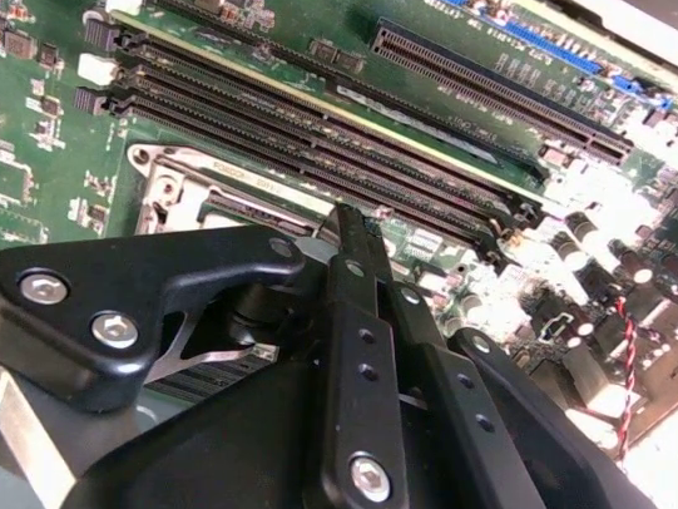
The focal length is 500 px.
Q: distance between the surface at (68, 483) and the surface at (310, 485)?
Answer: Around 0.030 m.
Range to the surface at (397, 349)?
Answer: Around 0.106 m.
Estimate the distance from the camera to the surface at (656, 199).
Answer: Around 0.182 m.
